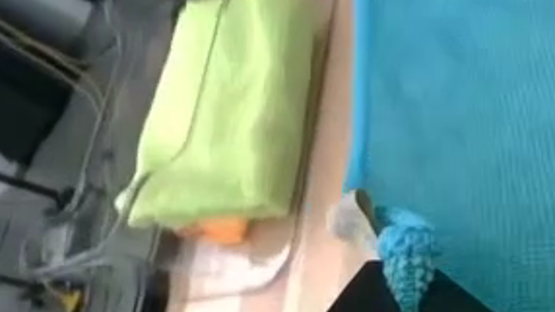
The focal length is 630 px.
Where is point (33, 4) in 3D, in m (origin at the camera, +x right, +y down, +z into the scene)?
(-1.508, -0.942, 4.162)

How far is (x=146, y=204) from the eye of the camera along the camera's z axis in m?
0.431

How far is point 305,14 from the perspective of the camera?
1.382 feet

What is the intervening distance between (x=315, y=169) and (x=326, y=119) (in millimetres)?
34

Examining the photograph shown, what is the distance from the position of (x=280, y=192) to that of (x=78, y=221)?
3.156 meters

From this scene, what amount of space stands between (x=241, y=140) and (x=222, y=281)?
0.328 ft

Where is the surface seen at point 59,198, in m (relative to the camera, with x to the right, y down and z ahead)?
(-1.149, 0.233, 3.481)

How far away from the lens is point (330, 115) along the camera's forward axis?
394 mm

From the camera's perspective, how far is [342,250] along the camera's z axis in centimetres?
33.4

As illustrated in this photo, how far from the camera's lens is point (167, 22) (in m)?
0.567

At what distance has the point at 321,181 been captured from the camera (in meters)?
0.375

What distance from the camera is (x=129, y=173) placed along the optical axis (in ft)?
1.524

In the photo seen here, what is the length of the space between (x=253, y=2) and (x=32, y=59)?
13.263ft

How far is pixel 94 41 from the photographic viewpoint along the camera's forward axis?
173.99 inches

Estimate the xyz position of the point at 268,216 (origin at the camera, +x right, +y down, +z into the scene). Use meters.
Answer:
(-0.004, 0.038, 0.392)

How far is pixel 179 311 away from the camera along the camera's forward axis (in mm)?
460

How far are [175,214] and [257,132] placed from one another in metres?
0.081
